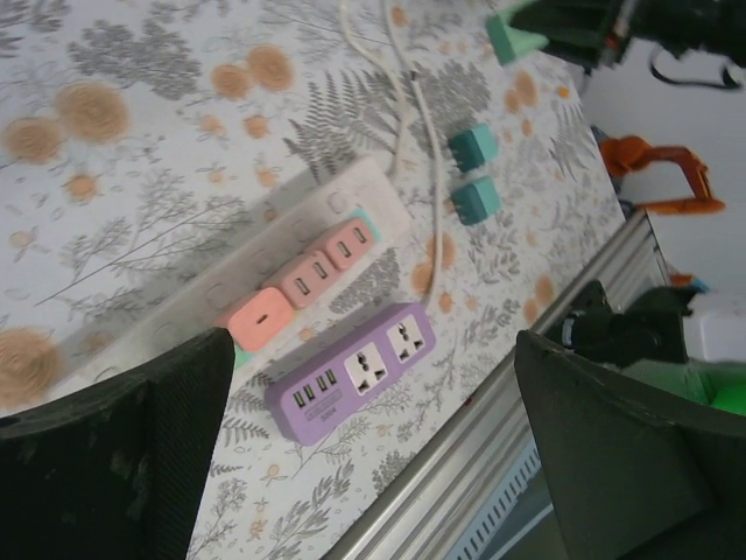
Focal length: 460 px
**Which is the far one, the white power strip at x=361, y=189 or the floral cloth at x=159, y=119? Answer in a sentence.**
Of the white power strip at x=361, y=189 and the floral cloth at x=159, y=119, the more distant from the viewpoint is the white power strip.

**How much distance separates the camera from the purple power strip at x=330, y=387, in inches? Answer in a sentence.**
The depth of the purple power strip at x=330, y=387 is 14.2 inches.

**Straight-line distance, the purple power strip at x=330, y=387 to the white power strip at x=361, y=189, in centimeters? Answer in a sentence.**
In the real scene, the purple power strip at x=330, y=387 and the white power strip at x=361, y=189 are separated by 16.8 centimeters, point to point.

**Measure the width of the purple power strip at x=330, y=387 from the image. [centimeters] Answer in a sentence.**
Side to side, the width of the purple power strip at x=330, y=387 is about 5.5 centimeters.

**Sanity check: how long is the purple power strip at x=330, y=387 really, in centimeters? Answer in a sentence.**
The estimated length of the purple power strip at x=330, y=387 is 16.0 centimeters.

